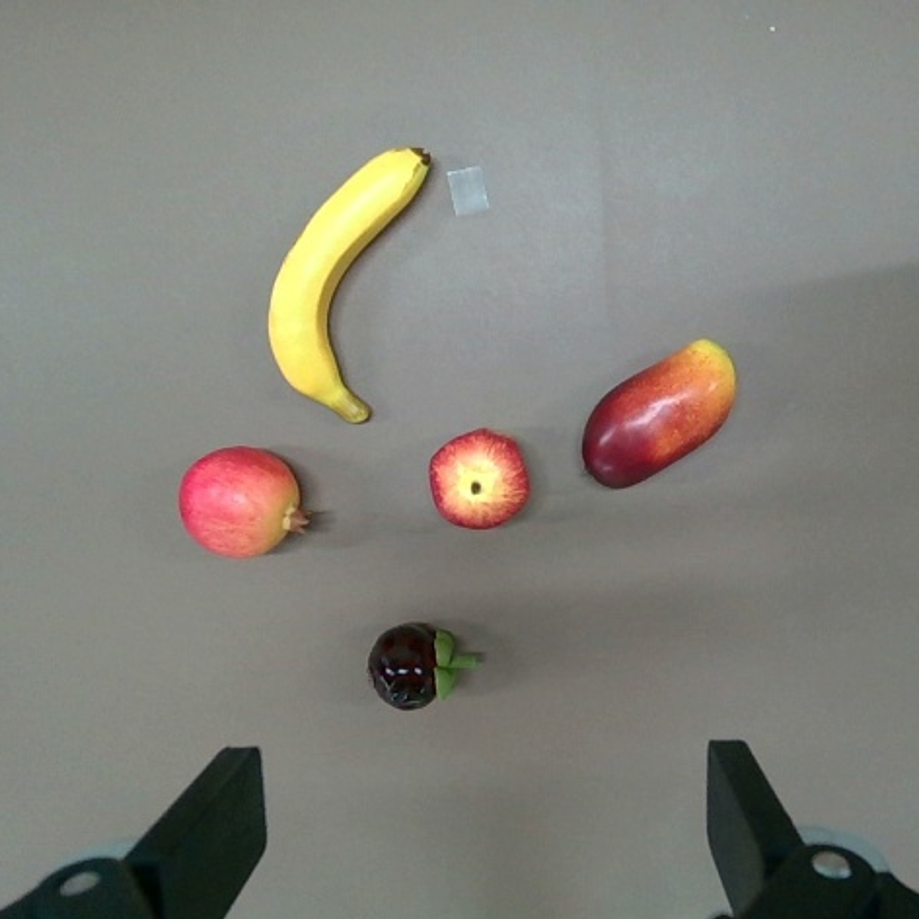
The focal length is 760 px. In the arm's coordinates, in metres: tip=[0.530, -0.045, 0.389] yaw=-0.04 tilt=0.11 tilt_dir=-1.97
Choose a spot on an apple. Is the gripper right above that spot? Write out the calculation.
Apple: pixel (477, 472)
Spot straight below the gripper: (544, 459)
Error right in the picture ≈ -0.041 m
Error up in the picture ≈ 0.002 m
Picture right, in the arm's axes = (cos(yaw), sin(yaw)) = (cos(-0.04), sin(-0.04)) = (0.999, -0.040)
Picture up, in the arm's axes = (-sin(yaw), cos(yaw)) = (0.040, 0.999)
Move = error right × picture right + error up × picture up = -0.041 × (0.999, -0.040) + 0.002 × (0.040, 0.999) = (-0.041, 0.004) m
Target = tip + move = (0.530, -0.045) + (-0.041, 0.004) = (0.489, -0.041) m
Length of the move = √((-0.041)² + 0.004²) = 0.041 m
Lined up (within 0.02 m)? 0.041 ≥ 0.02, so no
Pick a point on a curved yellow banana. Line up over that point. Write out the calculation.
Curved yellow banana: pixel (361, 209)
Spot straight below the gripper: (544, 459)
Error right in the picture ≈ -0.117 m
Error up in the picture ≈ 0.173 m
Picture right, in the arm's axes = (cos(yaw), sin(yaw)) = (cos(-0.04), sin(-0.04)) = (0.999, -0.040)
Picture up, in the arm's axes = (-sin(yaw), cos(yaw)) = (0.040, 0.999)
Move = error right × picture right + error up × picture up = -0.117 × (0.999, -0.040) + 0.173 × (0.040, 0.999) = (-0.110, 0.178) m
Target = tip + move = (0.530, -0.045) + (-0.110, 0.178) = (0.420, 0.133) m
Length of the move = √((-0.110)² + 0.178²) = 0.209 m
Already lined up (within 0.02 m)? 0.209 ≥ 0.02, so no
